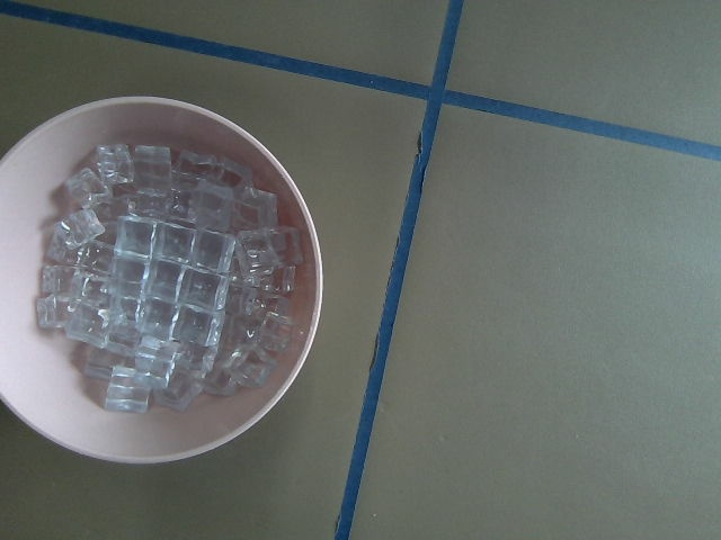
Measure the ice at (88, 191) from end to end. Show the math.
Real size ≈ 2.1 cm
Opposite edges: (77, 175), (96, 203)
Size in the image = sqrt((96 - 77)^2 + (203 - 175)^2) = 34 px
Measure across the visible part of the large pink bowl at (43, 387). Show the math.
Real size ≈ 20.0 cm
Opposite edges: (161, 98), (161, 461)
Size in the image = 461 - 98 = 363 px
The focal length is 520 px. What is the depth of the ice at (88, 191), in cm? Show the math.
Depth = focal length * real size / size in the image = 520 * 2.1 / 34 = 32.1 cm
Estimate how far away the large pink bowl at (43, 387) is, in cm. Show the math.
Depth = focal length * real size / size in the image = 520 * 20.0 / 363 = 28.7 cm
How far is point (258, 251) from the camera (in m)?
0.326
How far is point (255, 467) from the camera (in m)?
0.380
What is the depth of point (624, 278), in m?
0.377
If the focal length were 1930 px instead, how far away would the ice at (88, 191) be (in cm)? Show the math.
Depth = focal length * real size / size in the image = 1930 * 2.1 / 34 = 119.2 cm
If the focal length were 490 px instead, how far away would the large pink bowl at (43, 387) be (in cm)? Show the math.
Depth = focal length * real size / size in the image = 490 * 20.0 / 363 = 27.0 cm
